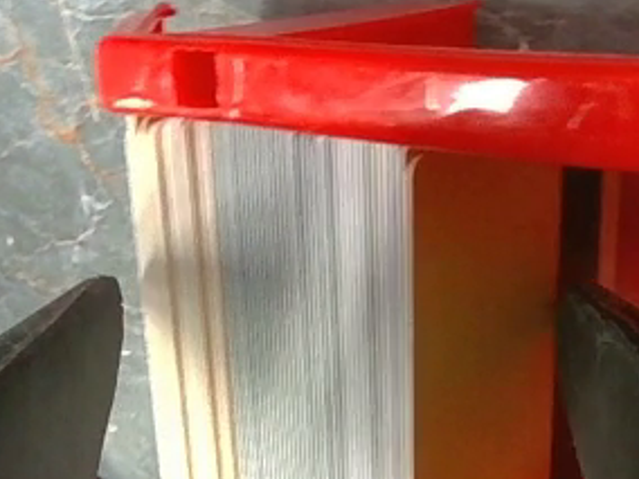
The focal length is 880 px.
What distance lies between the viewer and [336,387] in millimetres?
139

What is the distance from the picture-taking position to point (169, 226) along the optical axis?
0.474ft

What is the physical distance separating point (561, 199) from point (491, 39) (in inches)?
1.51

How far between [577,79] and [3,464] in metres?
0.074

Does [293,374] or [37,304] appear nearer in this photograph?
[293,374]

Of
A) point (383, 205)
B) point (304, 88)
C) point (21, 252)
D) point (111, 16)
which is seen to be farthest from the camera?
point (21, 252)

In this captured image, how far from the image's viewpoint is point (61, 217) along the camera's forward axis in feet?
0.815

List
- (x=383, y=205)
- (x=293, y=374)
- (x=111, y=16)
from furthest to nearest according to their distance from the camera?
(x=111, y=16)
(x=293, y=374)
(x=383, y=205)

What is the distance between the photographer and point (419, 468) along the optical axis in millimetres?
136

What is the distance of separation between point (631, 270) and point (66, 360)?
0.328 feet

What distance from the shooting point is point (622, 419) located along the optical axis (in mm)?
114

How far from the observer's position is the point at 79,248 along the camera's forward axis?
0.248 m

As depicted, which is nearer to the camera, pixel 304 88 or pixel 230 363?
pixel 304 88

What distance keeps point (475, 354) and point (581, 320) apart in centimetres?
1.7

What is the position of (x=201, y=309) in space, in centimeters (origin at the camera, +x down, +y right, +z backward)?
(1.1, -1.9, -14.8)

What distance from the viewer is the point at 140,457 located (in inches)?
10.26

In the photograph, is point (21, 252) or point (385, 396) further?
point (21, 252)

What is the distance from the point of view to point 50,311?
5.13 inches

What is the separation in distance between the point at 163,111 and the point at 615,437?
0.238ft

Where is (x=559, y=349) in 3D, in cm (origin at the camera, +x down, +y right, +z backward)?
(1.8, 4.0, -14.6)

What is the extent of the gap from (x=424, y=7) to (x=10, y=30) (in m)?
0.133

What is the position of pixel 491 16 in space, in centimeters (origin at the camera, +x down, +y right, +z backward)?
(-4.2, 3.3, -16.5)

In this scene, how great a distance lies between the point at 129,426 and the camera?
0.849 feet
